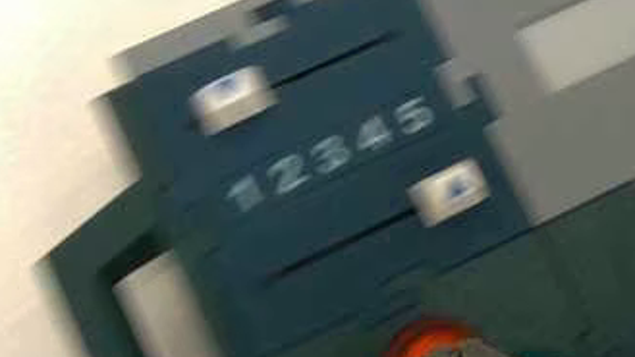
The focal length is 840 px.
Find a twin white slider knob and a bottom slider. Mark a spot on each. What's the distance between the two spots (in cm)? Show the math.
Twin white slider knob: pixel (226, 97), depth ≈ 25.9 cm
Bottom slider: pixel (450, 193), depth ≈ 26.5 cm
Gap in the image plane ≈ 7.6 cm
Depth gap = 26.5 − 25.9 = 0.6 cm
Distance = √(gap in the image plane² + depth gap²) = √(7.6² + 0.6²) = 7.6 cm
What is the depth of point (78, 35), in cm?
36.0
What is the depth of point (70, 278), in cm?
25.9
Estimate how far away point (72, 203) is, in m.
0.35
